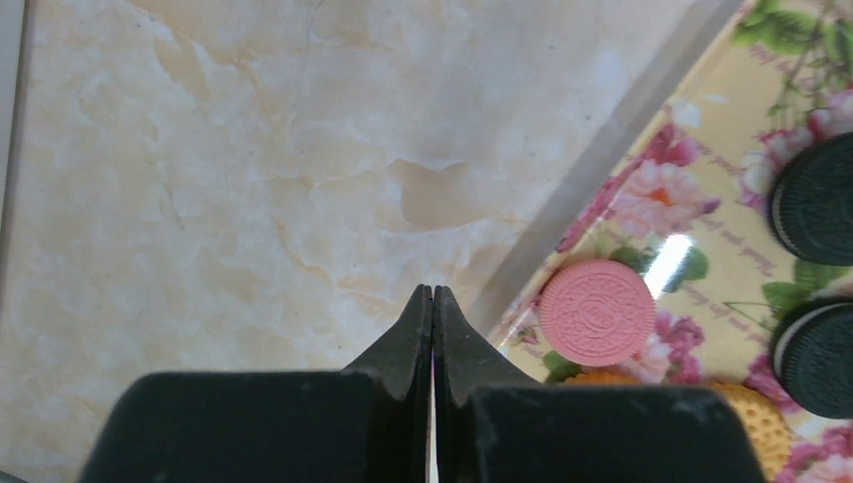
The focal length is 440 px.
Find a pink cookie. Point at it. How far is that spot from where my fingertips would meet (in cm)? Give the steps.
Where the fingertips would meet: pixel (433, 298), depth ≈ 14.9 cm
Pink cookie: pixel (596, 306), depth ≈ 17.2 cm
Forward = object depth − fingertip depth = 17.2 − 14.9 = 2.3 cm
Right of the fingertips ≈ 6.5 cm
Down from the fingertips ≈ 0.6 cm
Total distance = √(forward² + right² + down²) = √(2.3² + 6.5² + 0.6²) = 6.9 cm
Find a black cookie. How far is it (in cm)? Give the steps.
Position in the image: (810, 205)
Opposite edges: (810, 148), (810, 261)
Span in pixels = 261 − 148 = 113 px
True span ≈ 3.9 cm
Distance from the camera = focal length × true span / span in pixels = 440 × 3.9 / 113 = 15.2 cm
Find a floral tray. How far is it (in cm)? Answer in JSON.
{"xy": [670, 220], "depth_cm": 16.7}
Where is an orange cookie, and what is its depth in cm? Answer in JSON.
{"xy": [765, 427], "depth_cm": 17.0}
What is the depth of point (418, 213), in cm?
17.9
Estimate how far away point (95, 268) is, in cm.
20.1
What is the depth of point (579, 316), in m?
0.174
